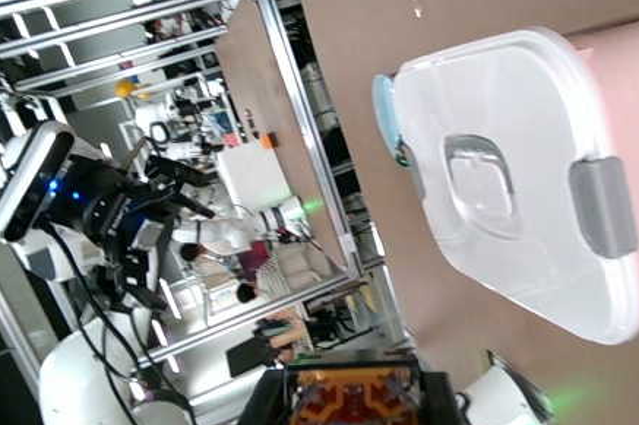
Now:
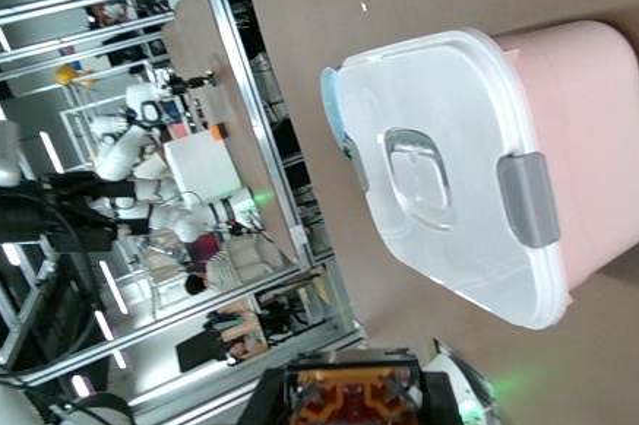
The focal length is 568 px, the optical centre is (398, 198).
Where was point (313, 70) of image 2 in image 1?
[365, 78]
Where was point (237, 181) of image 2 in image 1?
[287, 190]
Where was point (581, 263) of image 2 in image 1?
out of view
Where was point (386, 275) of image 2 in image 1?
[438, 284]
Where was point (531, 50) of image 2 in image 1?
[605, 49]
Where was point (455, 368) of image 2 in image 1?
[510, 382]
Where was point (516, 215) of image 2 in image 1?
[590, 223]
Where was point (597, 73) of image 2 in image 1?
out of view
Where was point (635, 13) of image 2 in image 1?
out of view
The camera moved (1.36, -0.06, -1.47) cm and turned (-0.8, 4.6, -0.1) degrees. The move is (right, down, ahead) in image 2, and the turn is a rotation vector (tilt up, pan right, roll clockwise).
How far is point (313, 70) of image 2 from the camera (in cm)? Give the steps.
In image 1: (365, 78)
Lens distortion: small
Corrected for the turn = (365, 78) rotated by (0.8, -4.6, 0.1) degrees = (319, 69)
Disparity in x = 319 - 313 = 6 px, too small to triangulate
Estimated depth: about 120.4 cm
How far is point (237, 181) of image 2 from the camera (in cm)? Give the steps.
In image 1: (287, 190)
Lens distortion: small
Corrected for the turn = (287, 190) rotated by (0.8, -4.6, 0.1) degrees = (239, 182)
Disparity in x = 239 - 237 = 2 px, too small to triangulate
Estimated depth: about 293.0 cm
